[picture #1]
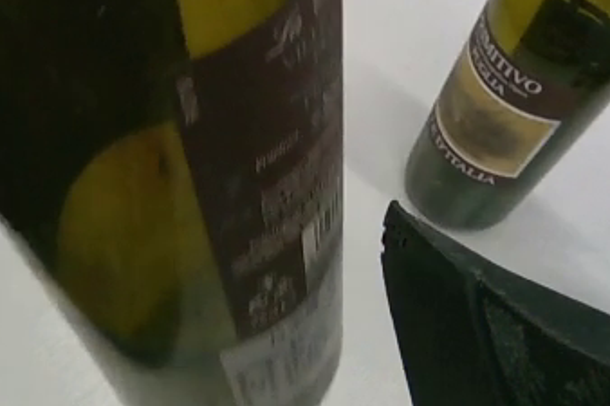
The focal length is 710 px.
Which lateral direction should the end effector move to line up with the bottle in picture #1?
Right.
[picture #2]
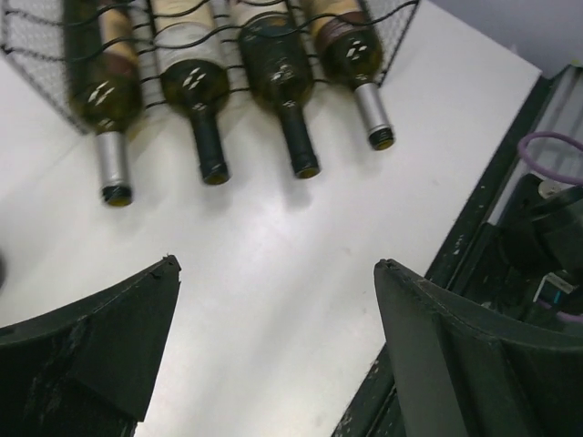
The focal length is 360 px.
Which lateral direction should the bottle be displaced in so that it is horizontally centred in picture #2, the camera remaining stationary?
Right.
